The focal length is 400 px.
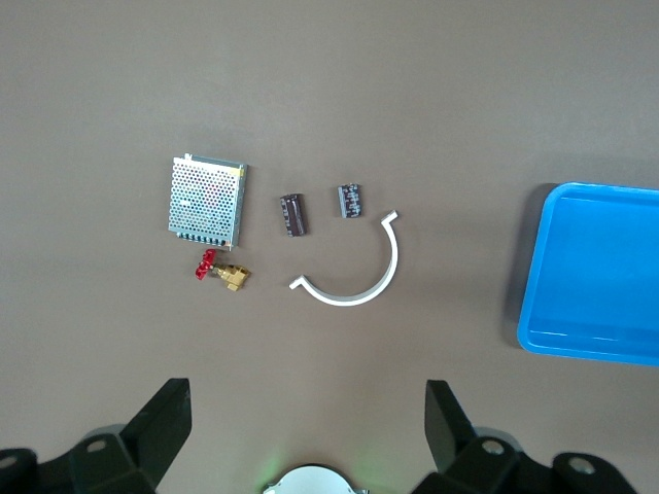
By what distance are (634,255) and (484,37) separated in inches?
15.55

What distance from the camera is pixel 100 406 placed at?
71.5cm

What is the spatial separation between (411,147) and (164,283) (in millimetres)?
450

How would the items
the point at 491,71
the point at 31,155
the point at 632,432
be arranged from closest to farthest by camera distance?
the point at 491,71
the point at 31,155
the point at 632,432

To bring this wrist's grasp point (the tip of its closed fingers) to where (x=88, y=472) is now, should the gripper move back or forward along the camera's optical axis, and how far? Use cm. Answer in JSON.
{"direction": "back", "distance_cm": 7.1}

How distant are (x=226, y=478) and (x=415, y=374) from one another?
1.326 feet

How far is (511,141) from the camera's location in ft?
1.894

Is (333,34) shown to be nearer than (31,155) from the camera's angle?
Yes

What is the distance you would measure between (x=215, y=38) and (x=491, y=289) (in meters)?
0.560

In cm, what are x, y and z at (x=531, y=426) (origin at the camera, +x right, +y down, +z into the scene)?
(33.9, 29.8, 67.4)

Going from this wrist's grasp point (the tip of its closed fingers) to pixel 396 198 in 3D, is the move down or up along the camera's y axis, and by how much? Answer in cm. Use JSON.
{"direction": "up", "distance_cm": 14.3}

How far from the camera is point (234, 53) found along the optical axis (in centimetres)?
57.4

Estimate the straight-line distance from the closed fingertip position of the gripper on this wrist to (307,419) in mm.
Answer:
581

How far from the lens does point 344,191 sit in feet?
1.909

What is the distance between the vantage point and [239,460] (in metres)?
0.723

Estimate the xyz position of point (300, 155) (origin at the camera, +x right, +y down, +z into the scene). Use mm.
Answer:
(-49, -144, 600)

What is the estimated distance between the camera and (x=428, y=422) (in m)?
0.144

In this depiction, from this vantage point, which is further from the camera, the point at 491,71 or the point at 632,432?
the point at 632,432

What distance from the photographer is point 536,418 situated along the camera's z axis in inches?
26.36

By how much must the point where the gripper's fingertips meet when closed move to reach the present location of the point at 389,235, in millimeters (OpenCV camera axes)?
(95, -86, 427)

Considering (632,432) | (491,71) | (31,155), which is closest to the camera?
(491,71)

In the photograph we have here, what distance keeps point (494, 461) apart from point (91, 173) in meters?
0.696

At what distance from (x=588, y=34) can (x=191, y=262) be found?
0.669 metres

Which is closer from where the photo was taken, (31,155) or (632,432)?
(31,155)

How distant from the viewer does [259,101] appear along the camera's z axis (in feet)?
1.924

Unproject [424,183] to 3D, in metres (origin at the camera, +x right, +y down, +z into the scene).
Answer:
(0.138, -0.101, 0.598)

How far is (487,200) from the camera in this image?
597mm
